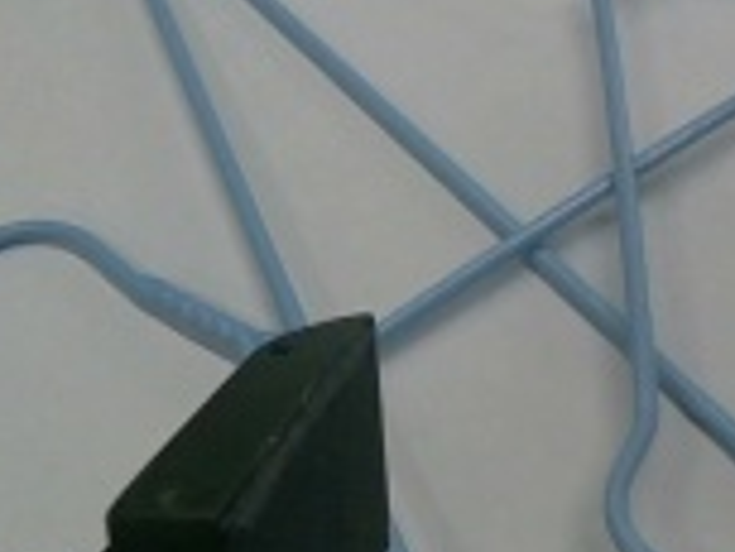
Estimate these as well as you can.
Tell me how far into the scene the point at (425, 304) sits, measured from the camera. Round it. Tell me briefly.
It's about 22cm away.
Does the camera see the point at (252, 410) from a shorter distance than the point at (405, 16)? True or false?
true
Check which of the point at (468, 290) and the point at (146, 218) is farther from the camera. Tell me briefly.
The point at (146, 218), it's more distant.
Estimate depth: the point at (64, 429). Round it. Tell me briefly.
23cm, roughly.
